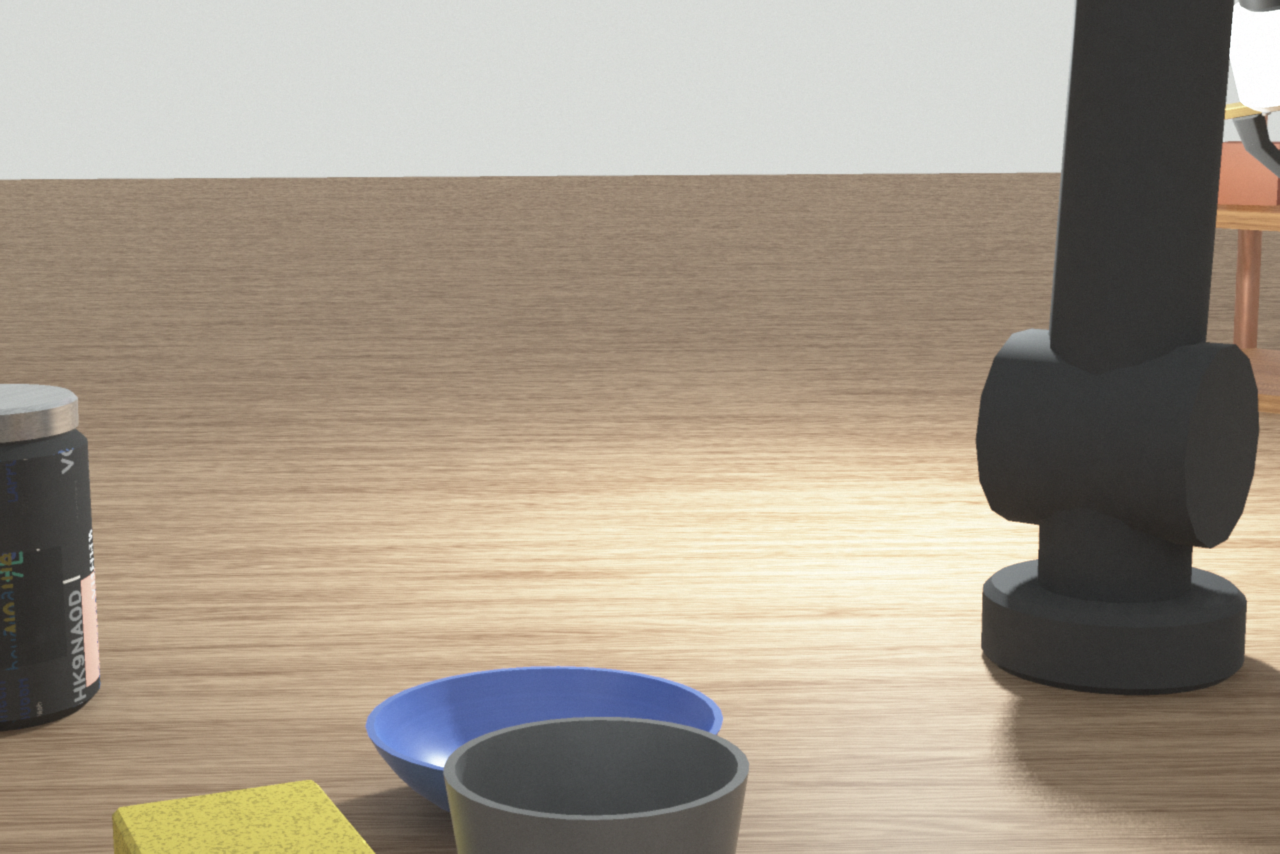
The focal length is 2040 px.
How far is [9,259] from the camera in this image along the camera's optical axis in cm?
289.6

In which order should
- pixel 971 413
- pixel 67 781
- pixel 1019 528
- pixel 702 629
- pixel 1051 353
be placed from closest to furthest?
pixel 67 781 < pixel 1051 353 < pixel 702 629 < pixel 1019 528 < pixel 971 413

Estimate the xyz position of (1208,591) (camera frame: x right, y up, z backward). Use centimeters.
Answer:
(25.1, -7.3, -90.2)

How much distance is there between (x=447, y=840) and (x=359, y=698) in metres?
0.171

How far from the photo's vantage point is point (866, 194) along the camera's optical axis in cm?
427.0

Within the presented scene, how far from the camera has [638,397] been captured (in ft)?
5.444

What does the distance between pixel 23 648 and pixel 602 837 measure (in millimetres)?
397

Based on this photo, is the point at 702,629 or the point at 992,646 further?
the point at 702,629

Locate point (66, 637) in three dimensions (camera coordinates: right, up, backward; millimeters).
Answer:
(-234, -86, -834)

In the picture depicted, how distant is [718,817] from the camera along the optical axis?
20.46 inches

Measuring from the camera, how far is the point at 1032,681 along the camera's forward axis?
0.888 metres

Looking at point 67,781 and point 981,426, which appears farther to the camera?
point 981,426

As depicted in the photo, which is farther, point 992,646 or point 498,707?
point 992,646

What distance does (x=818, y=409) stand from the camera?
1.597 meters

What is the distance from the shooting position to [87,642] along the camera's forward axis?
848mm

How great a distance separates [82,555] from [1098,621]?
0.425 meters

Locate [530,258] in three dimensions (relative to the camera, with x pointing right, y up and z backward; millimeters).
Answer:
(-154, 237, -2873)

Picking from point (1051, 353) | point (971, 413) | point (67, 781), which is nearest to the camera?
point (67, 781)

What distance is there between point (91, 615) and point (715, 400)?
33.38 inches

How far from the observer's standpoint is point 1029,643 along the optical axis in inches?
34.73

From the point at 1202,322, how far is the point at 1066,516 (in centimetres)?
10.2

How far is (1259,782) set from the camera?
763 mm

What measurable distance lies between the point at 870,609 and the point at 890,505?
245 millimetres
